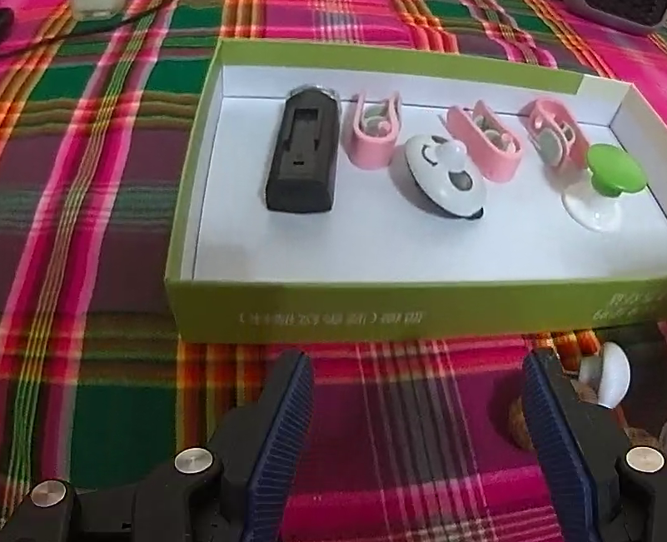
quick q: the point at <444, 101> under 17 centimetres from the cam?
no

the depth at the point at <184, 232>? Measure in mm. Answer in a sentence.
The point at <184, 232> has a depth from the camera of 169 millimetres.

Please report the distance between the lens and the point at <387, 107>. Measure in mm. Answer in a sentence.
The point at <387, 107> sits 238 millimetres from the camera.

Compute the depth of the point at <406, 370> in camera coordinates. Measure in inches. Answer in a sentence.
The estimated depth of the point at <406, 370> from the camera is 6.9 inches.

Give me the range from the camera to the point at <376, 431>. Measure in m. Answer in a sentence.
The distance from the camera to the point at <376, 431> is 0.160 metres.

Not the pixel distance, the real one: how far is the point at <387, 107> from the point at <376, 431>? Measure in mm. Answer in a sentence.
The Euclidean distance from the point at <387, 107> to the point at <376, 431> measures 153 millimetres.

